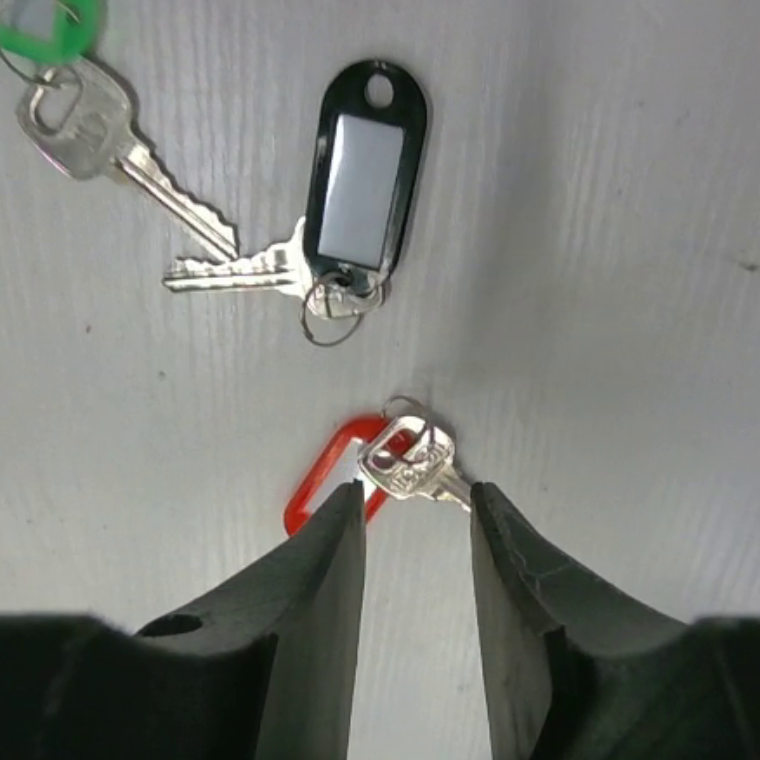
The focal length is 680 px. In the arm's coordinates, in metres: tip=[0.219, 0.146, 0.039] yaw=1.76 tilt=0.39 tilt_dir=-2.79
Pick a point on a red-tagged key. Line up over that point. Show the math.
Red-tagged key: at (340, 455)
Going straight down, the gripper lands at: (426, 425)
Offset right in the image ~ -0.022 m
Offset up in the image ~ -0.010 m
Image right, in the arm's axes = (cos(yaw), sin(yaw)) = (cos(1.76), sin(1.76)) = (-0.188, 0.982)
Image up, in the arm's axes = (-sin(yaw), cos(yaw)) = (-0.982, -0.188)
Move = offset right * image right + offset up * image up = -0.022 * (-0.188, 0.982) + (-0.010) * (-0.982, -0.188) = (0.014, -0.020) m
Goal = tip + move = (0.219, 0.146) + (0.014, -0.020) = (0.233, 0.126) m
Length of the move = sqrt(0.014**2 + (-0.020)**2) = 0.024 m
Lined up before the move (within 0.02 m)? 0.024 >= 0.02, so no
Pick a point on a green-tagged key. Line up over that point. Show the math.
Green-tagged key: at (39, 30)
Going straight down, the gripper lands at: (426, 425)
Offset right in the image ~ -0.077 m
Offset up in the image ~ 0.090 m
Image right, in the arm's axes = (cos(yaw), sin(yaw)) = (cos(1.76), sin(1.76)) = (-0.188, 0.982)
Image up, in the arm's axes = (-sin(yaw), cos(yaw)) = (-0.982, -0.188)
Move = offset right * image right + offset up * image up = -0.077 * (-0.188, 0.982) + 0.090 * (-0.982, -0.188) = (-0.074, -0.093) m
Goal = tip + move = (0.219, 0.146) + (-0.074, -0.093) = (0.145, 0.053) m
Length of the move = sqrt((-0.074)**2 + (-0.093)**2) = 0.119 m
Lined up before the move (within 0.02 m)? 0.119 >= 0.02, so no
